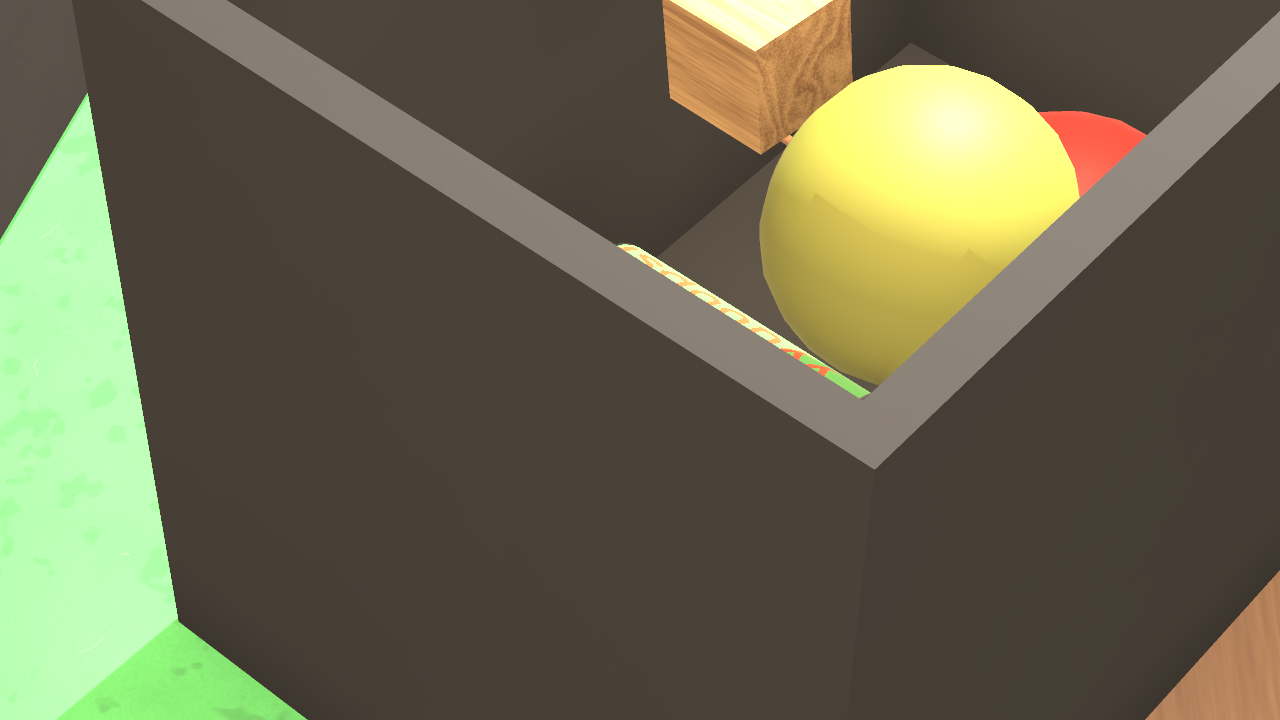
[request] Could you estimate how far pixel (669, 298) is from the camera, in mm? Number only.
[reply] 528
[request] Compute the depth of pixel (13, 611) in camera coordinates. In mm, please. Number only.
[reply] 756
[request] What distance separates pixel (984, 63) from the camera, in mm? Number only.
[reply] 876
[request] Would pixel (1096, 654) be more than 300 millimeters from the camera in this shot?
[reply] Yes
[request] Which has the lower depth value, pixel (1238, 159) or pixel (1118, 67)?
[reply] pixel (1238, 159)
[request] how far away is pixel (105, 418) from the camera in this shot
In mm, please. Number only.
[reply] 798
